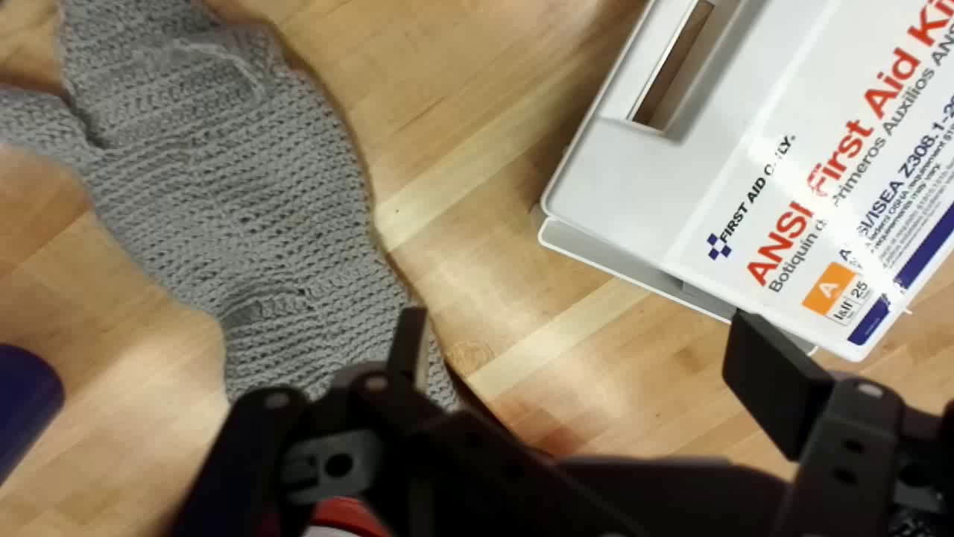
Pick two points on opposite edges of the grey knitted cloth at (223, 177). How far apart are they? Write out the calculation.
Physical size ~ 14.3 cm
Edges: (134, 258), (319, 92)
Size in pixels = sqrt((319 - 134)**2 + (258 - 92)**2) = 249 px
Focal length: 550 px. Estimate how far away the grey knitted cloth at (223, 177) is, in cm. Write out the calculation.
Depth = focal length * physical size / size in pixels = 550 * 14.3 / 249 = 31.6 cm
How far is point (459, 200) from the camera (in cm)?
33.9
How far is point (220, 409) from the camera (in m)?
0.37
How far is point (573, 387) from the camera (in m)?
0.39
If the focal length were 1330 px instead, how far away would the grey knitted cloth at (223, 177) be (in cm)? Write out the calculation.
Depth = focal length * physical size / size in pixels = 1330 * 14.3 / 249 = 76.4 cm
